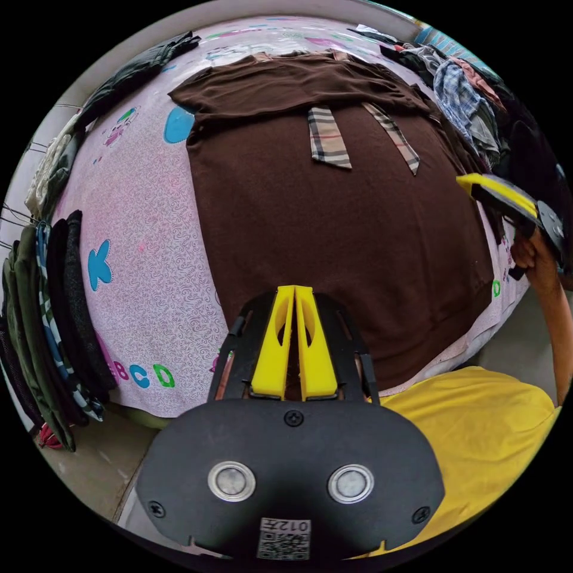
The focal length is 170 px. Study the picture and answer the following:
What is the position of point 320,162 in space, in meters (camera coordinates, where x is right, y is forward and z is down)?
(0.042, 0.178, -0.166)

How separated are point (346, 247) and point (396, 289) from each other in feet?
0.286

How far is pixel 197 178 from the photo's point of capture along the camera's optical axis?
0.567 ft

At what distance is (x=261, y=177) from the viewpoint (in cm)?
17.9

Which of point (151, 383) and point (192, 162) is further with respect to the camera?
point (151, 383)

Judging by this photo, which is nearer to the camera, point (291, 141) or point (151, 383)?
point (291, 141)

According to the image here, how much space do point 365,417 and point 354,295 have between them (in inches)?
6.28

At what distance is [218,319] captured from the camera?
0.194 metres

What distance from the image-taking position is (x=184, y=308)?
0.627ft

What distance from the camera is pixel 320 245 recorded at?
18.7cm

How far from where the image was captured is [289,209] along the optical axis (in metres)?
0.183

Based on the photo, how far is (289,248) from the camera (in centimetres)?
18.7

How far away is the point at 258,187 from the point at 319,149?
0.330 ft

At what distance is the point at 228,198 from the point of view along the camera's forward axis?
0.588 feet

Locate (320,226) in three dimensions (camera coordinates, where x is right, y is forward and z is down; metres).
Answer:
(0.037, 0.185, -0.074)

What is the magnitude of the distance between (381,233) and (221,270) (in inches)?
7.89

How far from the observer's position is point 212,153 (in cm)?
17.0

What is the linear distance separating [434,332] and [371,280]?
0.158 meters

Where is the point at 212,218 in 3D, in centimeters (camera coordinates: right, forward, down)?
(-9.2, 18.0, -8.7)

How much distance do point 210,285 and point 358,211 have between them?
0.203 metres
